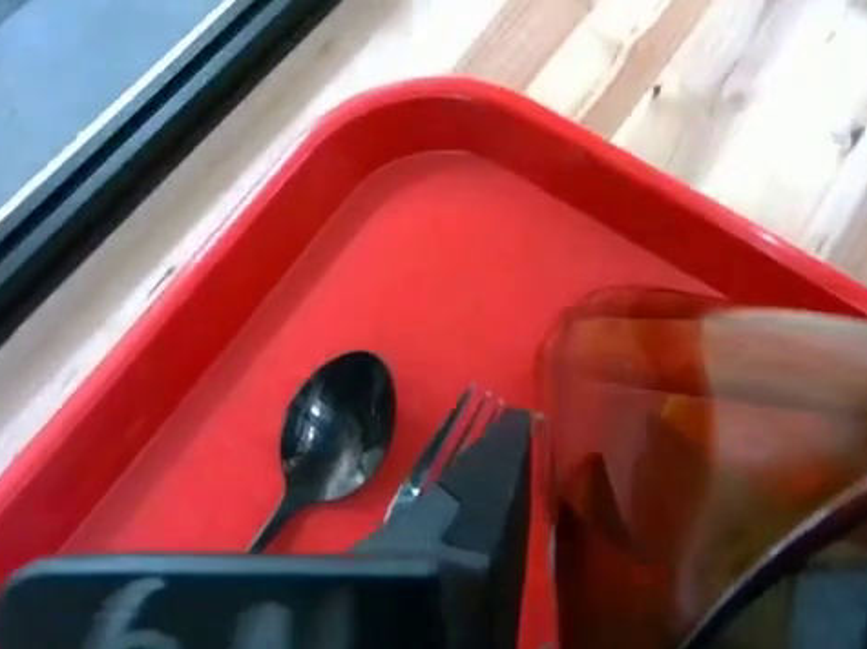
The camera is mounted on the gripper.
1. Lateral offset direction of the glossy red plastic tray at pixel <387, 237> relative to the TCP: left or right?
left
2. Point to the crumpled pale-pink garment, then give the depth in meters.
not in this picture
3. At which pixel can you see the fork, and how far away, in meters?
<448, 438>, 0.215 m
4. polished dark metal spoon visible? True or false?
true
